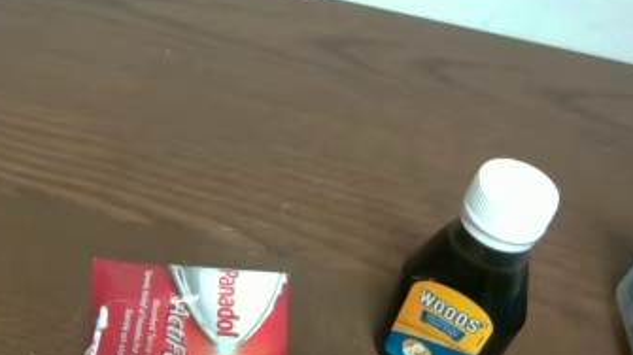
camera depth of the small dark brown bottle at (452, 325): 25cm.
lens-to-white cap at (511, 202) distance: 21cm.
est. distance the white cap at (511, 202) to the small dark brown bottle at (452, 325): 6cm.
